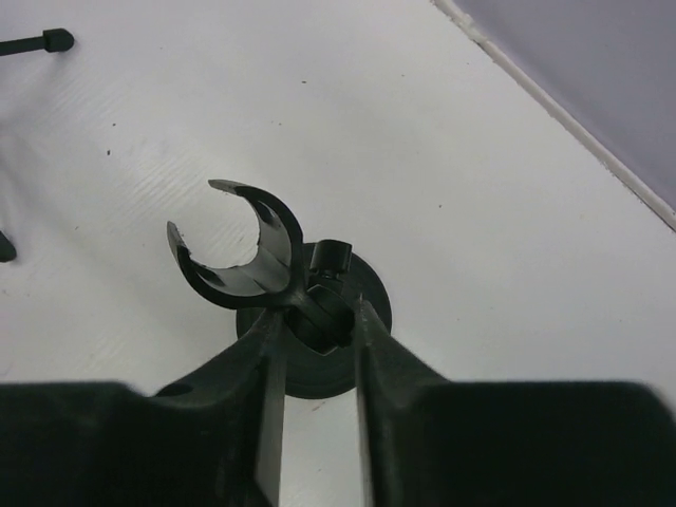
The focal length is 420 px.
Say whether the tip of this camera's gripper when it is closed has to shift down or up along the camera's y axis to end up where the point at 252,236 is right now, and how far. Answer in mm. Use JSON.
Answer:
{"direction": "up", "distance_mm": 35}

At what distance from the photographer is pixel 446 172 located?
347 millimetres

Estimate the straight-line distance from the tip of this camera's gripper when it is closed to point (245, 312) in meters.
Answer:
0.17

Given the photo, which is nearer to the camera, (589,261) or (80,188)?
(80,188)

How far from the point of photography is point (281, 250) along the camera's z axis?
14.4 centimetres

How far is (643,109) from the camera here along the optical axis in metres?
0.33

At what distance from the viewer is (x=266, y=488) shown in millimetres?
92

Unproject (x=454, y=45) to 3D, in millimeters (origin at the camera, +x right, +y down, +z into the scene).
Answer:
(101, -186, 365)

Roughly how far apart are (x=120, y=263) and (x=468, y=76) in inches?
12.86

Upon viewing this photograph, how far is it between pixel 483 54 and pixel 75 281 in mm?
386

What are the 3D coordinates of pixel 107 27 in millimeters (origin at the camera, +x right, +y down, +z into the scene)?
(-191, -186, 335)

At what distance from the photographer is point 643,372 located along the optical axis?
1.117 ft

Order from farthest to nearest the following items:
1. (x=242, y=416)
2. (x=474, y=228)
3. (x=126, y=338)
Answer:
(x=474, y=228) > (x=126, y=338) > (x=242, y=416)

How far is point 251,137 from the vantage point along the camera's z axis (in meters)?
0.34

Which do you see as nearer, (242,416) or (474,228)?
(242,416)

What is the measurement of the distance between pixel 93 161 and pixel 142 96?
0.06m

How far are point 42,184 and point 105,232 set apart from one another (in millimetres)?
61

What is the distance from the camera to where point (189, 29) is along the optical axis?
0.34 m

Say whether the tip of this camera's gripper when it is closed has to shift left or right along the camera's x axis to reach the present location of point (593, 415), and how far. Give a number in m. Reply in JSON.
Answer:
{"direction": "right", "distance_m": 0.026}

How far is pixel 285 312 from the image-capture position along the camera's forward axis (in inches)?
5.22

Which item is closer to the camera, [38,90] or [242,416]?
[242,416]

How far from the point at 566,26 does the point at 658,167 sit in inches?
5.73

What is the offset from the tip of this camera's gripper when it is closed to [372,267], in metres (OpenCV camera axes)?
(0.031, -0.010, 0.181)

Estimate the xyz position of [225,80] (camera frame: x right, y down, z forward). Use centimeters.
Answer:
(-9.5, -14.4, 33.9)

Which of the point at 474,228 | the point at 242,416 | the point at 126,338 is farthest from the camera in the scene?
the point at 474,228

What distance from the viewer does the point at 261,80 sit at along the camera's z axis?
13.49 inches
